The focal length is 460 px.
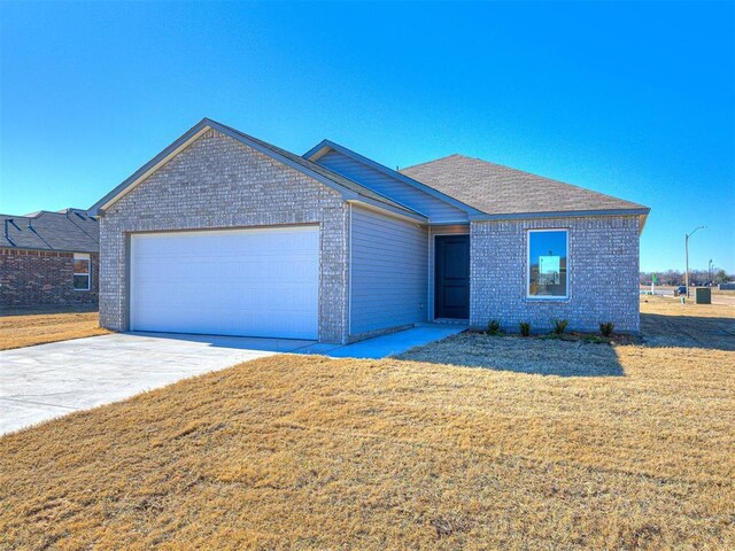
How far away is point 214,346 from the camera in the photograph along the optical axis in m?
9.65

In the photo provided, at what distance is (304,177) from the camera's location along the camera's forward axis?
10.3 meters

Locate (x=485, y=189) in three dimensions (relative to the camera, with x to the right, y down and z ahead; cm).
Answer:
(352, -256, 1388)

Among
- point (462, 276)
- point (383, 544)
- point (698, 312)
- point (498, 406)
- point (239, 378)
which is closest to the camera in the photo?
point (383, 544)

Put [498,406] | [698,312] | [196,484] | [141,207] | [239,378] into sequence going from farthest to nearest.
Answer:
1. [698,312]
2. [141,207]
3. [239,378]
4. [498,406]
5. [196,484]

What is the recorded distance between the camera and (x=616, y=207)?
11211 mm

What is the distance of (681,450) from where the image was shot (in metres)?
4.00

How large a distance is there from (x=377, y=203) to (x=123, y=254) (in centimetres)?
696

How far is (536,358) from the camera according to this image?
8.10 meters

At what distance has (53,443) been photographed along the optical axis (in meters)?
4.30

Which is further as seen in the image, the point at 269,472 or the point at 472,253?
the point at 472,253

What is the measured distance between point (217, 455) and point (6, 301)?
21.9 meters

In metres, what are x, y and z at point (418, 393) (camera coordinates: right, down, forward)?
(0.64, 1.48, 5.82)

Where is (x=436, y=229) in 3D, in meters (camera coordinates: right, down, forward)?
(2.13, -1.43, 14.26)

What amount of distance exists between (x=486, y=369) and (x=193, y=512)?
5.05 m

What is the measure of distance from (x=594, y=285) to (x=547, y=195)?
2.77 m

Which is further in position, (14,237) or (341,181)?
(14,237)

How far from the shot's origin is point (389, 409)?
17.0ft

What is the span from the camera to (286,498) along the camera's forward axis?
3332 mm

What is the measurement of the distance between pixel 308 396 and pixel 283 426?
100 cm

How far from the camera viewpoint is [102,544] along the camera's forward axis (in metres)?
2.85

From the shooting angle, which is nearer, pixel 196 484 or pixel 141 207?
pixel 196 484

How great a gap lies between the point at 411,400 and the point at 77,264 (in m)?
23.2
